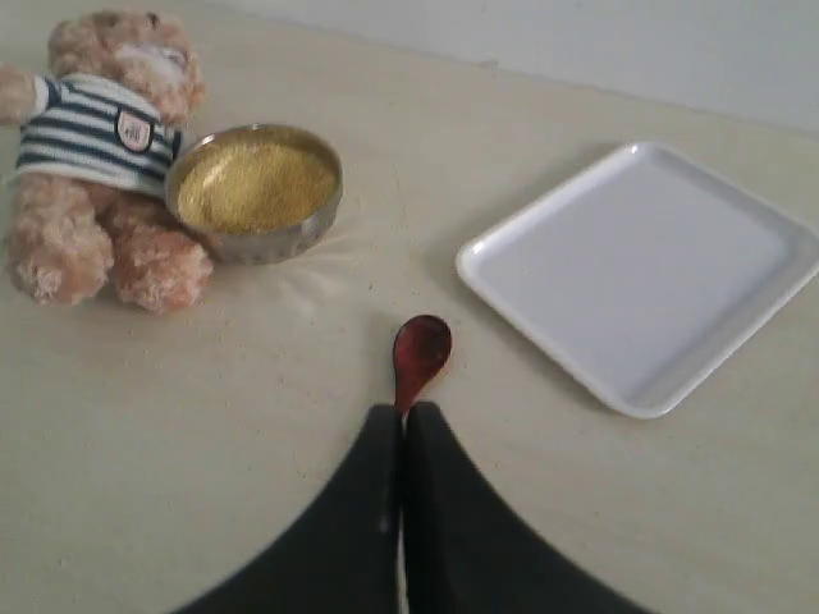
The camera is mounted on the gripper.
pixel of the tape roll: no tape roll visible
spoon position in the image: (422, 351)
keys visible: no
